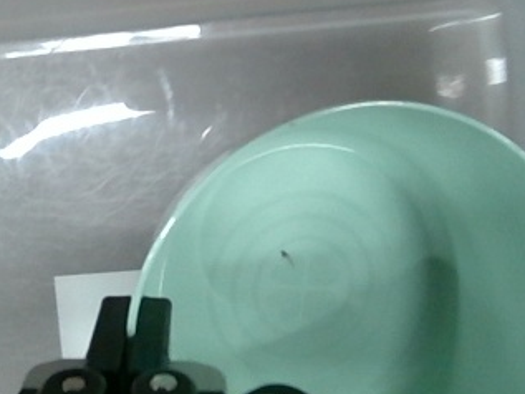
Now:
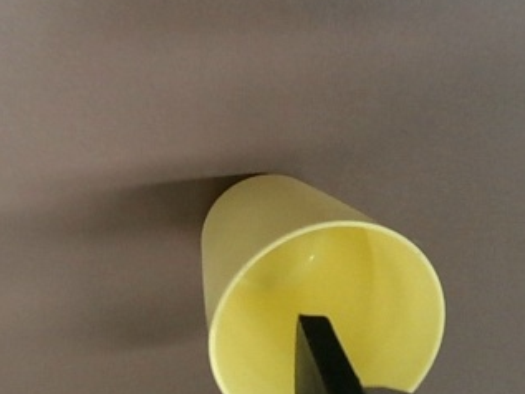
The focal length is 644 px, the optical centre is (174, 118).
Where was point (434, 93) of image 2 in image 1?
out of view
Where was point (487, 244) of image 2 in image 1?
out of view
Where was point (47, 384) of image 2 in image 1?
out of view
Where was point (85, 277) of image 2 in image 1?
out of view
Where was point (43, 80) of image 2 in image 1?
out of view
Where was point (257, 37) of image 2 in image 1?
out of view
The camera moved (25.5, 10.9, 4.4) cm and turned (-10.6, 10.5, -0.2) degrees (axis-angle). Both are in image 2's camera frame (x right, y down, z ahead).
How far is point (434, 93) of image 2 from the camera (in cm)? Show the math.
Same point in image 1: out of view, so can't triangulate
Depth ≈ 27.3 cm
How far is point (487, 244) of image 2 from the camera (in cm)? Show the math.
Same point in image 1: out of view, so can't triangulate
Depth ≈ 29.2 cm
